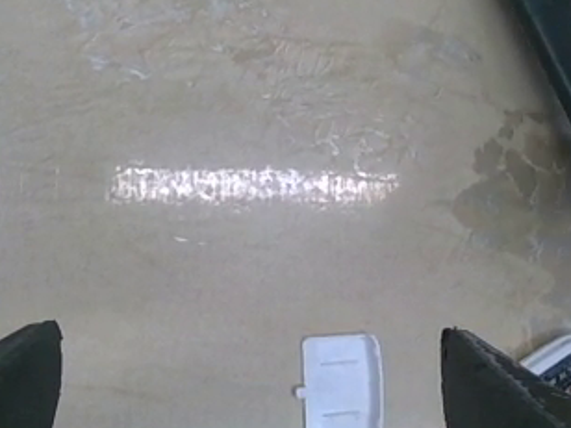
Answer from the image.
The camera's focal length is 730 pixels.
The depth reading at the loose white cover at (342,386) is 32.9 centimetres.
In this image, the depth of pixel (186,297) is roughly 31.3 centimetres.
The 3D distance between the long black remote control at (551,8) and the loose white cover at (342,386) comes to 20.3 centimetres.
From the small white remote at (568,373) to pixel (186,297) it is 18.9 centimetres.
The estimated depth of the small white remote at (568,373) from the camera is 34.9 centimetres.
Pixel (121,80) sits 31.2 centimetres from the camera.
